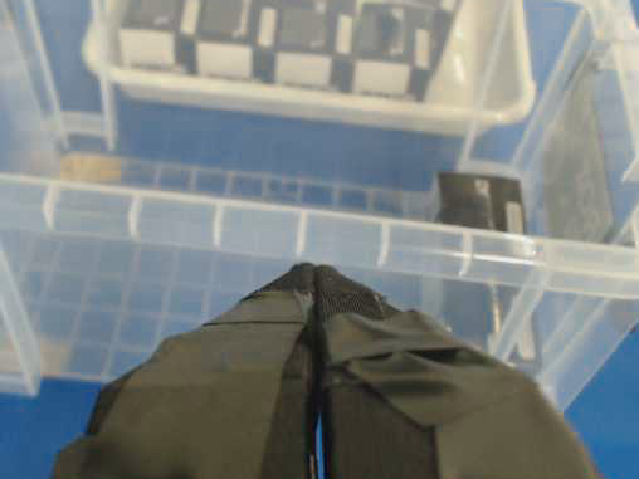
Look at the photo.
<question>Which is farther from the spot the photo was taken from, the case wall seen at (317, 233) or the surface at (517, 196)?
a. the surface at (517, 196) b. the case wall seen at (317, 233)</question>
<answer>a.</answer>
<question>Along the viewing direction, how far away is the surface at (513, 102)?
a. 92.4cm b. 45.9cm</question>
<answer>b.</answer>
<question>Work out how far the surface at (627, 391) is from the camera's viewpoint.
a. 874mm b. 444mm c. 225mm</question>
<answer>b.</answer>
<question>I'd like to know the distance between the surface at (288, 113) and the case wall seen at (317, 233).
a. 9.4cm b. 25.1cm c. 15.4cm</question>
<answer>b.</answer>
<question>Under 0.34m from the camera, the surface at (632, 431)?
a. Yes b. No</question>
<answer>b.</answer>
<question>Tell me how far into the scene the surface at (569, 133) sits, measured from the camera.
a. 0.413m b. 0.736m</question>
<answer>a.</answer>
